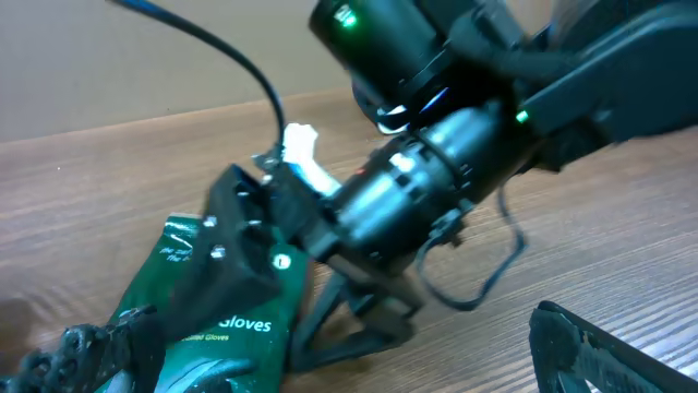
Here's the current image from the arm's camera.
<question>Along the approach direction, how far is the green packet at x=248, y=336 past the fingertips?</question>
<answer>100 mm.</answer>
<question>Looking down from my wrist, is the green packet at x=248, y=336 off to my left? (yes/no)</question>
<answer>Yes.</answer>
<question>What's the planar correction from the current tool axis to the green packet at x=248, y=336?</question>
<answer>Left by 68 mm, down by 115 mm.</answer>
